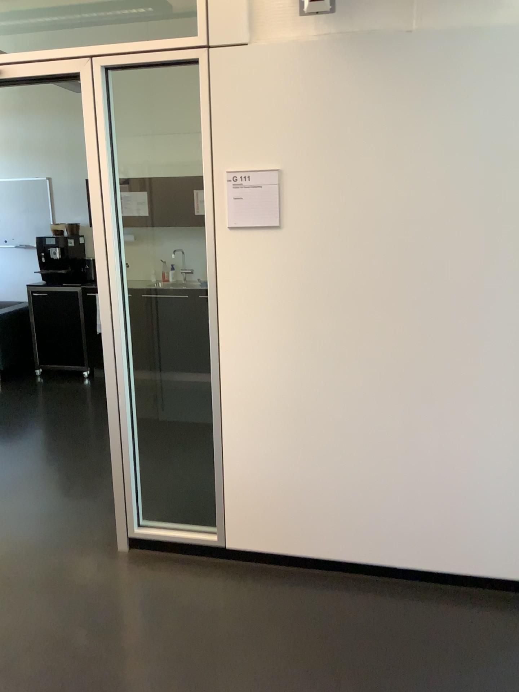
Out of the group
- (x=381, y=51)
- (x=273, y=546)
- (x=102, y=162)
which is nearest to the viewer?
(x=381, y=51)

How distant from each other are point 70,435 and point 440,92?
3270 mm

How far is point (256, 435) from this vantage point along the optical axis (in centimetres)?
247

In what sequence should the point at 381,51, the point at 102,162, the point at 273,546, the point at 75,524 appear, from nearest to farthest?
the point at 381,51, the point at 102,162, the point at 273,546, the point at 75,524

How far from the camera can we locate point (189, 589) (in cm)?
241

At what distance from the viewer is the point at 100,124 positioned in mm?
2289

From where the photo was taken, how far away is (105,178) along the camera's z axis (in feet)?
7.58

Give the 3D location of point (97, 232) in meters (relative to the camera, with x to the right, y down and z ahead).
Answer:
(-0.66, -0.44, 2.38)

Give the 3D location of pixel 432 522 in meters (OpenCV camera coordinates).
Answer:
(0.72, 0.76, 2.38)

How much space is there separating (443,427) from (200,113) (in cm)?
155

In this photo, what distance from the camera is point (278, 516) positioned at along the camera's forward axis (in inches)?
99.7

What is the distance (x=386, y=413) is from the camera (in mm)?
2326

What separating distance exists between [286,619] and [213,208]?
1630 mm

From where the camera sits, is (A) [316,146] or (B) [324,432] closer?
(A) [316,146]

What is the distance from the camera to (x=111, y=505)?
299 cm

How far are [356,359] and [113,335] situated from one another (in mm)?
1040

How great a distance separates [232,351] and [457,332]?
893 millimetres

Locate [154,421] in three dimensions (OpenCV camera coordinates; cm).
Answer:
(-79, 63, 439)

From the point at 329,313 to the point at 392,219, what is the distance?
0.43 m

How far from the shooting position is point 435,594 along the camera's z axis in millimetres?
2350

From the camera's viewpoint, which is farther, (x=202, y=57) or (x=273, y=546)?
(x=273, y=546)

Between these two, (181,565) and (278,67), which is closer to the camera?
(278,67)

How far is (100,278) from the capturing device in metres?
2.44
